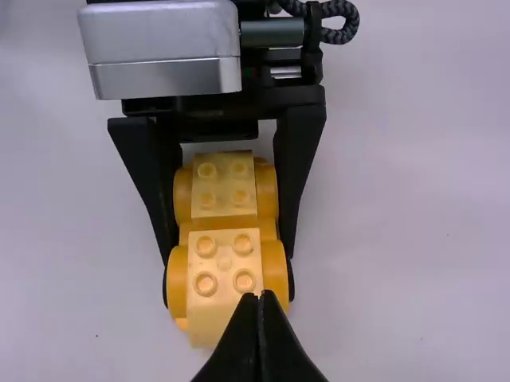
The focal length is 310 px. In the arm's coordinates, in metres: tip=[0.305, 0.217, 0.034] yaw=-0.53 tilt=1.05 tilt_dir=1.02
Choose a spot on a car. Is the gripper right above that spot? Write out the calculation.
Car: at (228, 230)
Spot straight below the gripper: (253, 345)
Error right in the image: about -0.012 m
Error up in the image: about 0.043 m
Image right, in the arm's axes = (cos(yaw), sin(yaw)) = (cos(-0.53), sin(-0.53)) = (0.863, -0.506)
Image up, in the arm's axes = (-sin(yaw), cos(yaw)) = (0.506, 0.863)
Move = error right * image right + error up * image up = -0.012 * (0.863, -0.506) + 0.043 * (0.506, 0.863) = (0.011, 0.043) m
Goal = tip + move = (0.305, 0.217) + (0.011, 0.043) = (0.316, 0.260) m
Length of the move = sqrt(0.011^2 + 0.043^2) = 0.044 m
Lined up (within 0.02 m)? 0.044 >= 0.02, so no
